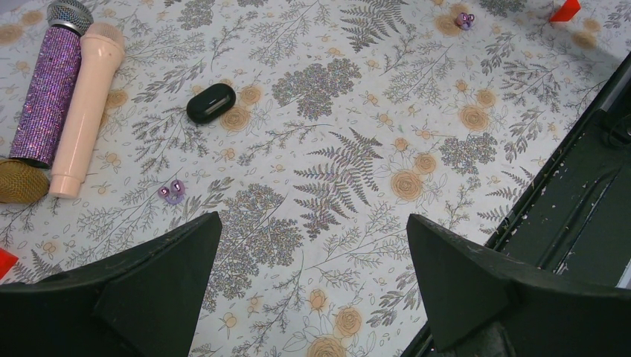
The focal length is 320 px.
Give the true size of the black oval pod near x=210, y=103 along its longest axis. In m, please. approximately 0.066 m
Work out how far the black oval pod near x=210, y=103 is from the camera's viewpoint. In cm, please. approximately 40.1 cm
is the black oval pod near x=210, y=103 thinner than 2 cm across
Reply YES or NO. NO
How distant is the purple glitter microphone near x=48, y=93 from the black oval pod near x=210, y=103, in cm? approximately 18.9 cm
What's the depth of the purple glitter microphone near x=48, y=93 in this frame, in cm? approximately 37.8 cm
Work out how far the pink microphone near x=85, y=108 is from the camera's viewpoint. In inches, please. approximately 15.0 in
